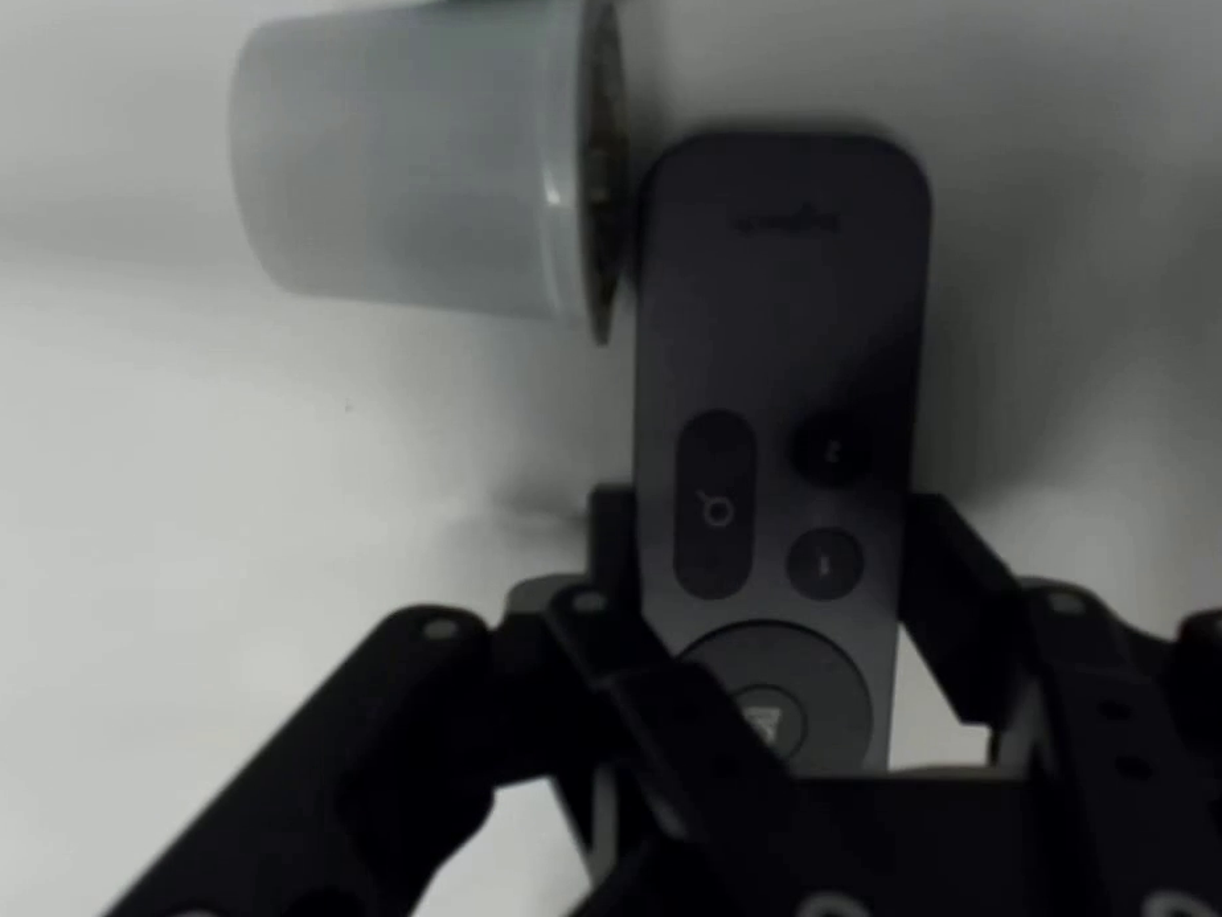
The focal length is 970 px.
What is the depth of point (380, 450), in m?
0.17
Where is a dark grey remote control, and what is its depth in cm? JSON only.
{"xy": [786, 217], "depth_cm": 15.0}
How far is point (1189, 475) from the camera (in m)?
0.17
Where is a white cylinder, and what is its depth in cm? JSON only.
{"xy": [427, 118], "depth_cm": 12.8}
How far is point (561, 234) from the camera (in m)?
0.13
